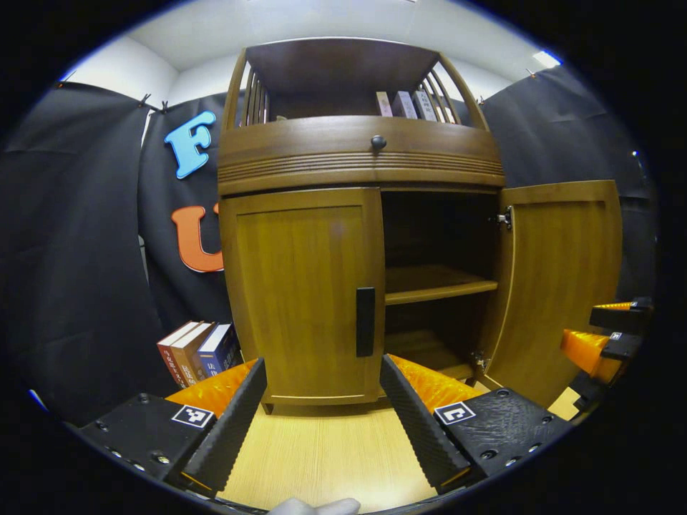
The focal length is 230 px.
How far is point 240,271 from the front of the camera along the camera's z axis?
13.46 inches

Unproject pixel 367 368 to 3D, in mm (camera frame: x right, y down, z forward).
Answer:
(49, 236, 384)

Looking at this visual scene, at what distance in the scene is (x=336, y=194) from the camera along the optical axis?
33.6 cm

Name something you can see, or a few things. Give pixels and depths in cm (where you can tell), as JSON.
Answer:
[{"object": "shelf", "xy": [436, 282], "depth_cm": 45.4}, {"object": "pale tabletop", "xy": [329, 458]}, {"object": "black handle", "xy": [365, 322], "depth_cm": 35.1}]

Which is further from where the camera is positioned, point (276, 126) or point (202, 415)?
point (276, 126)

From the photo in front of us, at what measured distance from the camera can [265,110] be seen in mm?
566

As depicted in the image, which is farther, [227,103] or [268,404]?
[268,404]

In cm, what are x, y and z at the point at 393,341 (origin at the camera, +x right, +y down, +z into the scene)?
(16.5, 30.3, 67.6)

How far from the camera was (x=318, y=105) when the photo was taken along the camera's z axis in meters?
0.638

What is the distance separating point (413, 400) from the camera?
87mm

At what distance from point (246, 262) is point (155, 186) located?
2.546 feet

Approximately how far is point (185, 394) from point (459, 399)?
0.136m

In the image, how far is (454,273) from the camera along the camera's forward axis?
1.714ft

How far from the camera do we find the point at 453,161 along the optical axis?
0.342m

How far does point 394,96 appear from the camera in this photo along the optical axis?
0.539 meters

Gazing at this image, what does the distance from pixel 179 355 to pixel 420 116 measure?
3.071 ft

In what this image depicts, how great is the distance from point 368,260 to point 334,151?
0.204m

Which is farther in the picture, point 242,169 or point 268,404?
point 268,404
